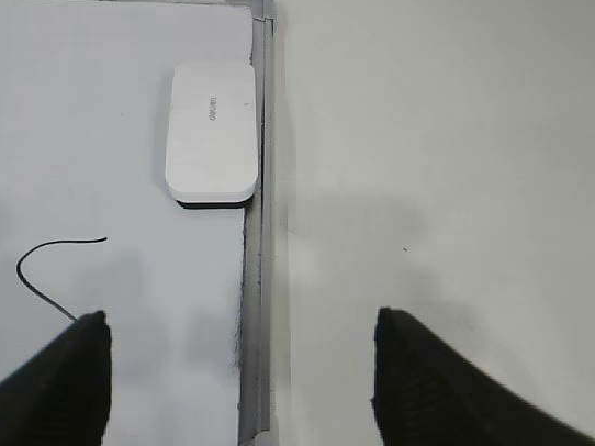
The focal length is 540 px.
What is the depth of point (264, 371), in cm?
29.7
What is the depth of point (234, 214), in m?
0.361
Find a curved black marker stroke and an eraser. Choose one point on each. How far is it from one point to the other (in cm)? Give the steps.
Curved black marker stroke: pixel (19, 265), depth ≈ 33.6 cm
Eraser: pixel (213, 145), depth ≈ 35.9 cm
Difference across the image ≈ 14.3 cm
Depth difference = 35.9 - 33.6 = 2.3 cm
Distance = √(difference across the image² + depth difference²) = √(14.3² + 2.3²) = 14.5 cm
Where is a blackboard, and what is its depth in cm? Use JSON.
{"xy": [57, 121], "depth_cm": 41.0}
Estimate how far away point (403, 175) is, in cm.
39.5
